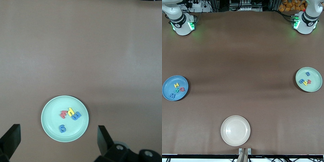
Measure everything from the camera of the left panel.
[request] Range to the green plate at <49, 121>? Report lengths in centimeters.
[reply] ~56.8 cm
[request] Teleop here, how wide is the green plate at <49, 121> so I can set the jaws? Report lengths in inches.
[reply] ~7.9 in
